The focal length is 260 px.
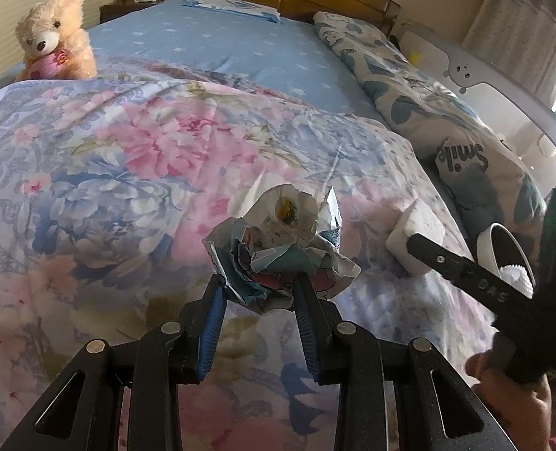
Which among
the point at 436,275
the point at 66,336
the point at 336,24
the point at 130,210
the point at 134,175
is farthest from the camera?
the point at 336,24

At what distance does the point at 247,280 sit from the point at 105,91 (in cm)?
31.9

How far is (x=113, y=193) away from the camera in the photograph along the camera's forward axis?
0.568 ft

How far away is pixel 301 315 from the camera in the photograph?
0.098 metres

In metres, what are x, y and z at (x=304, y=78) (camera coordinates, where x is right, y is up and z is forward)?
(0.088, 0.441, 0.685)

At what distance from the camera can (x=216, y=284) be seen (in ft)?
0.353

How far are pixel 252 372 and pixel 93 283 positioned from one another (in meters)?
0.113

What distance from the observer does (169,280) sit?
0.493 feet

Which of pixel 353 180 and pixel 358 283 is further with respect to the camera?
pixel 353 180

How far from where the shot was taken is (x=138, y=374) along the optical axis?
0.053 m

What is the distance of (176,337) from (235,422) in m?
0.086

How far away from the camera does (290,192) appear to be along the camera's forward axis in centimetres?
12.8

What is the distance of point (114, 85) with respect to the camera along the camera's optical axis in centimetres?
26.0

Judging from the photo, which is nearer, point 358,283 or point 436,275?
point 358,283

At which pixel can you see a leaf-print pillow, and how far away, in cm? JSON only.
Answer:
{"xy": [457, 137], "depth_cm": 43.8}

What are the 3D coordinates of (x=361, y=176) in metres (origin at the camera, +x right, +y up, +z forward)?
(0.099, 0.057, 0.288)

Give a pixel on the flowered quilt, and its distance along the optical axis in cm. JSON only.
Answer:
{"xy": [103, 174], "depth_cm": 17.9}

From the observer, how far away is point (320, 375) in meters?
0.066

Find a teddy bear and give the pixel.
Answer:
(52, 42)

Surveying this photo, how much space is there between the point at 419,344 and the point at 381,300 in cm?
13.4
